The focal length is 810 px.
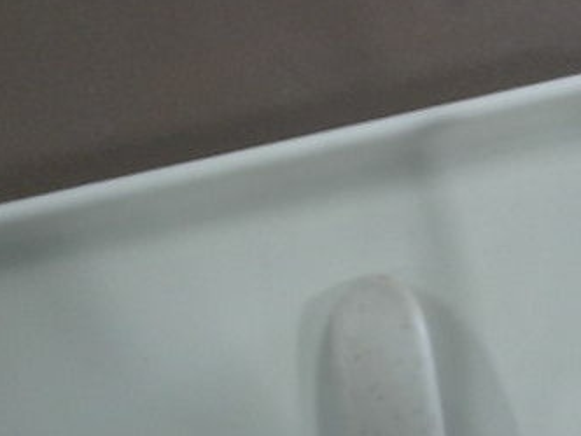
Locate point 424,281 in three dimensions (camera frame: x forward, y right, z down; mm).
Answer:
(153, 25, 12)

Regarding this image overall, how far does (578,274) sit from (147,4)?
95mm

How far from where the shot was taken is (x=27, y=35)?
154 mm

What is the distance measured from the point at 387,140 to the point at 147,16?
5.0 centimetres

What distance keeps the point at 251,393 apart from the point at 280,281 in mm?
22

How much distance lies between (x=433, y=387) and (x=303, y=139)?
51mm

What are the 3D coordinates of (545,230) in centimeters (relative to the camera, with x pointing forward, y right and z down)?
(15.1, 4.8, 0.2)

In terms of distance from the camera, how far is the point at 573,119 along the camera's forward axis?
0.147m

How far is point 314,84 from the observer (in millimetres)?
152

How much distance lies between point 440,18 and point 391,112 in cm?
2.0

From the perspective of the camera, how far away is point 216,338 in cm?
15.5

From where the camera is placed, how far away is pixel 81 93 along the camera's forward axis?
15.4cm

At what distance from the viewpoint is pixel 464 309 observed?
0.153 m

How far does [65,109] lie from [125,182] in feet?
0.059

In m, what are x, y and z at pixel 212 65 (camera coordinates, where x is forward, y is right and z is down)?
(0.152, -0.014, -0.028)

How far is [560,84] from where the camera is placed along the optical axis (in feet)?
0.473

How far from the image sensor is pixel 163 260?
6.09 inches

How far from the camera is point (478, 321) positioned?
153 mm
